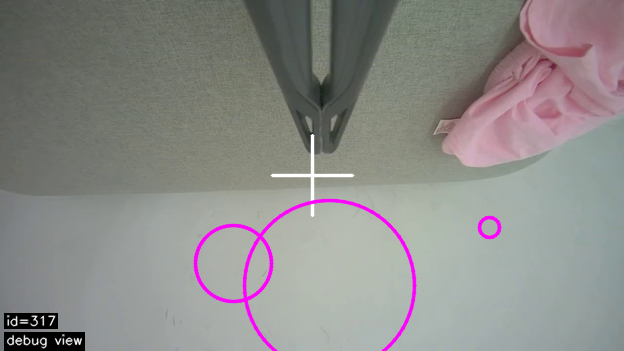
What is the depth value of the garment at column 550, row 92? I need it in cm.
21.5 centimeters
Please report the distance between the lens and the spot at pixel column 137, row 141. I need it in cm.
30.8 centimeters
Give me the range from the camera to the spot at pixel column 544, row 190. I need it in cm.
57.7 centimeters
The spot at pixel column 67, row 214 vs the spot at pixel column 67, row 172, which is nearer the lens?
the spot at pixel column 67, row 172
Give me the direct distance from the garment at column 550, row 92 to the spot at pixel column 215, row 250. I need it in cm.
57.4 centimeters
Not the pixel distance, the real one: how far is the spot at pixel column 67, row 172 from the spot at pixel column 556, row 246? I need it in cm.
94.6 centimeters
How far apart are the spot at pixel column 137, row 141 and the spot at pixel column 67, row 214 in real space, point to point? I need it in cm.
48.4 centimeters
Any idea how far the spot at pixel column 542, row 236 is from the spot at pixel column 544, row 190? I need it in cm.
13.7 centimeters
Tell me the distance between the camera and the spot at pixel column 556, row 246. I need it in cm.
49.6 centimeters
